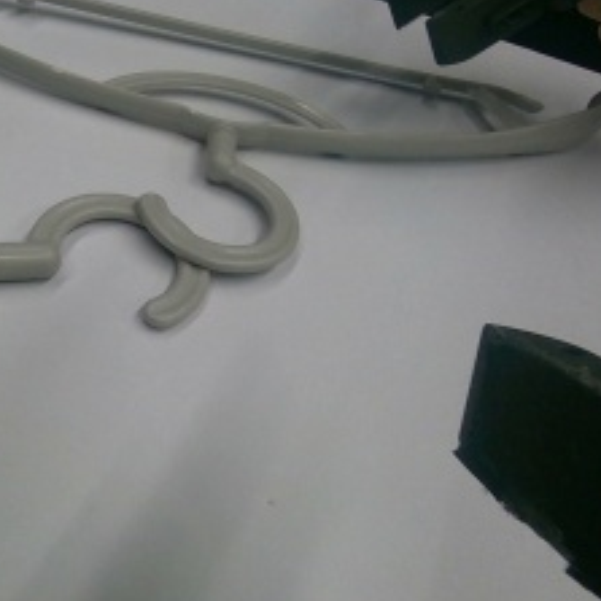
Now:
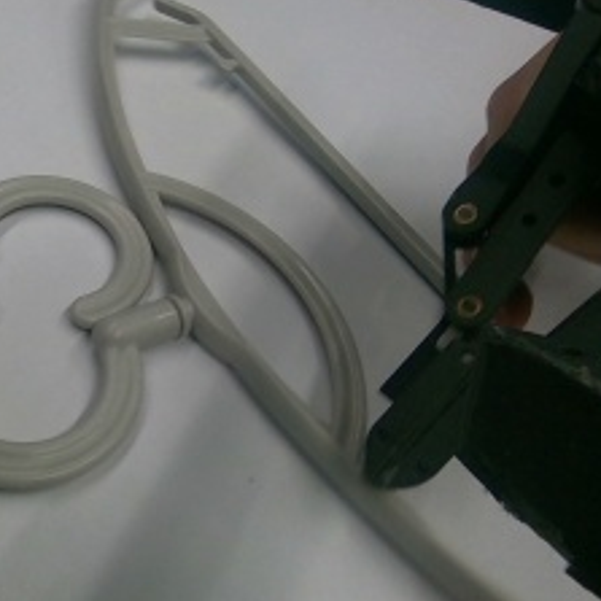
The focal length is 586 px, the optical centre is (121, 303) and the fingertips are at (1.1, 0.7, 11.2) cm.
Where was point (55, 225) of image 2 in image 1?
[116, 237]
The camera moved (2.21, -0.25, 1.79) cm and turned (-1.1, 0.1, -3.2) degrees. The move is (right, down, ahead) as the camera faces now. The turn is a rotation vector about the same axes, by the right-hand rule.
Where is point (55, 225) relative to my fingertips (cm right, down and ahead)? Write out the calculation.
Same point in image 1: (116, 237)
Lens distortion: small
With the camera's turn undone = (116, 237) rotated by (1.1, -0.1, 3.2) degrees = (119, 225)
Disparity in x = 119 - 55 = 64 px
Pixels from centre = 119 - 121 = -2 px
Depth = (focal length * move right - pixels from centre * move ahead) / disparity = (586 * 2.21 - (-2) * 1.79) / 64 = (1295.06 - (-3.58)) / 64 = 1298.64 / 64 = 20.3 cm
Right of the camera = (x - centre x) * depth / focal length = (55 - 121) * 20.3 / 586 = -2.3 cm
Down from the camera = (y - centre y) * depth / focal length = (225 - 303) * 20.3 / 586 = -2.7 cm
From the fingertips = (right, down, depth) - fingertips = (-2.3, -2.7, 20.3) - (1.1, 0.7, 11.2) = (-3.4, -3.4, 9.1) cm
Between the fingers? no
